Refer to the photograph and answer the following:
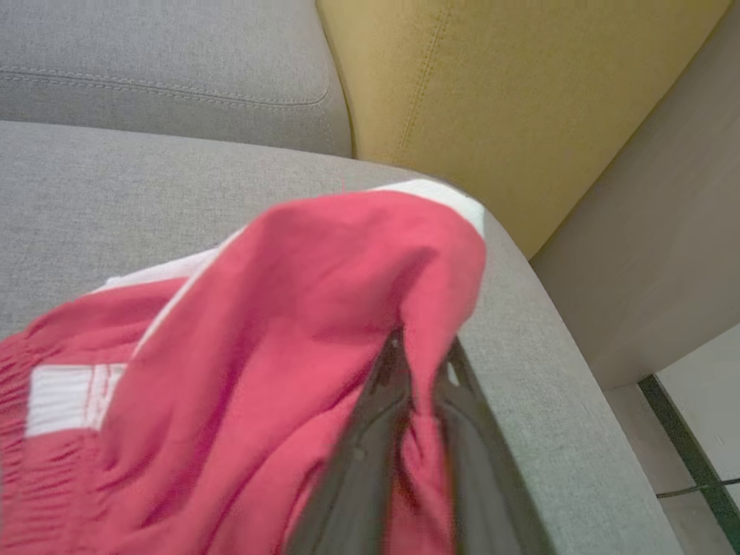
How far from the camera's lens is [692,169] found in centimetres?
38.4

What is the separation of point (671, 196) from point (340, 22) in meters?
0.461

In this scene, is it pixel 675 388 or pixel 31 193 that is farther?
pixel 675 388

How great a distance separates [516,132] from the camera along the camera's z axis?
0.386 meters

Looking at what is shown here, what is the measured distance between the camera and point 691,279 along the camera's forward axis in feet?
1.268

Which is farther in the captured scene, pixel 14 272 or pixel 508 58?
pixel 508 58

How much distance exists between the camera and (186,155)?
266 mm

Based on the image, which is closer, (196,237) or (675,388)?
(196,237)

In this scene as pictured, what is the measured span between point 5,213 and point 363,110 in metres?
0.345

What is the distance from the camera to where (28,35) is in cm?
35.1

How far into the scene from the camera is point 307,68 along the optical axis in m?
0.453

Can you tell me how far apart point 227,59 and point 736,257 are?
21.71 inches

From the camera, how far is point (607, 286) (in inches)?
19.24

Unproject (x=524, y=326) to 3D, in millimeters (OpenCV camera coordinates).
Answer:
(100, 32, 235)

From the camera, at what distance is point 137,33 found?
15.12 inches

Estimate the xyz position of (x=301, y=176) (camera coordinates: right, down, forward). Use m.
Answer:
(-0.048, -0.072, 0.285)

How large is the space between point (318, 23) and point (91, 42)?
292mm

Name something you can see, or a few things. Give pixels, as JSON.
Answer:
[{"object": "red garment", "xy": [270, 309]}]
